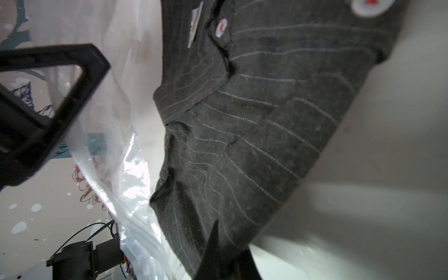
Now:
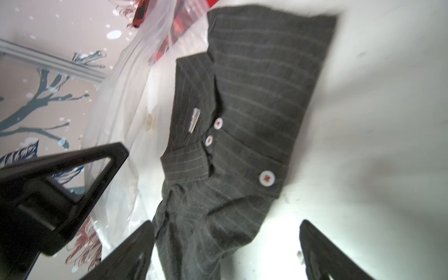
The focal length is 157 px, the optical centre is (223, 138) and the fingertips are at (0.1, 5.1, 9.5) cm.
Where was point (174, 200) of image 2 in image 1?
[177, 150]
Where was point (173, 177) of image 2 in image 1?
[171, 111]
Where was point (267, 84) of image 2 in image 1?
out of view
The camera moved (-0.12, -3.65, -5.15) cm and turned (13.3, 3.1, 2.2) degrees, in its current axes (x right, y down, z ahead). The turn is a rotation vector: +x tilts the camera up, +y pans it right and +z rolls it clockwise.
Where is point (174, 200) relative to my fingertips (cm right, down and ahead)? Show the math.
Same point in image 1: (177, 150)
Lens distortion: small, but non-square pixels can throw off triangulation
Estimated depth ≈ 23.8 cm
Right of the camera ≈ -7.5 cm
Down from the camera ≈ 8.7 cm
Offset = (right, down, depth) - fingertips = (-7.5, 8.7, 23.8) - (0.1, 5.1, 9.5) = (-7.6, 3.6, 14.3) cm
Between the fingers? no
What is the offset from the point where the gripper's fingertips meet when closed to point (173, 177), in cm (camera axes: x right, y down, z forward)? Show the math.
Same point in image 1: (171, 111)
Lens distortion: small, but non-square pixels can throw off triangulation
Estimated depth ≈ 23.3 cm
Right of the camera ≈ -7.5 cm
Down from the camera ≈ 5.3 cm
Offset = (right, down, depth) - fingertips = (-7.5, 5.3, 23.3) - (0.1, 5.1, 9.5) = (-7.6, 0.2, 13.8) cm
Between the fingers? no
